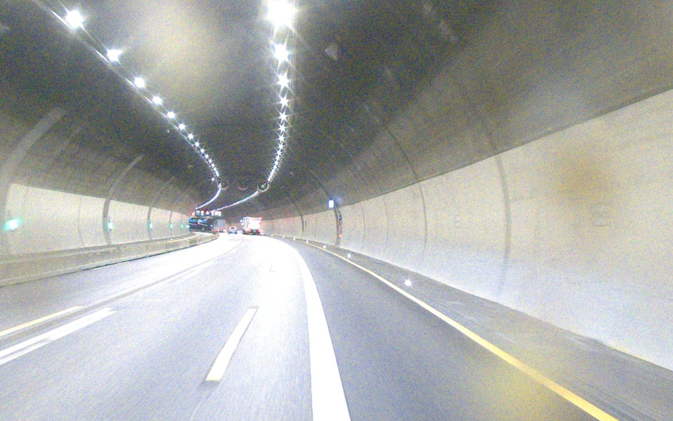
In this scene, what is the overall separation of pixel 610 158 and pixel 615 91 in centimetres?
109

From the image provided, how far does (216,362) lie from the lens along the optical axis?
853 cm

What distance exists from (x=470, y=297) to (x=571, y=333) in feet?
18.7

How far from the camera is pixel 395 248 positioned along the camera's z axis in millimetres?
32712

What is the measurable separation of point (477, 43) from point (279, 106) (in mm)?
26603

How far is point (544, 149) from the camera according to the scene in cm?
1317

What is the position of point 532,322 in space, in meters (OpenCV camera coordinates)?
(3.17, 1.72, 12.24)

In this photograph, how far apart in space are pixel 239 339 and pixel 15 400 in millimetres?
4002

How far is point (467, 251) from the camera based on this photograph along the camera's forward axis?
19850 millimetres

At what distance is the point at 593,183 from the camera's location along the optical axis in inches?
446

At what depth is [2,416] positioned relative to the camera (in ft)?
20.0

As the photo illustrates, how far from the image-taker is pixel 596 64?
395 inches

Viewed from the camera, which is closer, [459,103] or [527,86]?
[527,86]

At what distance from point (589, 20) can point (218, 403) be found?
6.43m

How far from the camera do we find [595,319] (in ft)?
35.4

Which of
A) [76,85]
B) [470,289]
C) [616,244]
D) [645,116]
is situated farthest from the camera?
[76,85]

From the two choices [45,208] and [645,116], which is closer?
[645,116]

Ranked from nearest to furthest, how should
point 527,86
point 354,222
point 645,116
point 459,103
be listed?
point 645,116 → point 527,86 → point 459,103 → point 354,222

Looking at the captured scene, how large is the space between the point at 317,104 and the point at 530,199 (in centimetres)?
1972

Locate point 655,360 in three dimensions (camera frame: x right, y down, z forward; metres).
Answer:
(3.65, 1.63, 8.69)

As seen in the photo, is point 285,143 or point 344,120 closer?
point 344,120

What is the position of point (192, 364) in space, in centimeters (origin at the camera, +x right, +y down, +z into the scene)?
(-163, 165, 852)

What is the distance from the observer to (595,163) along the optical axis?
11146 mm
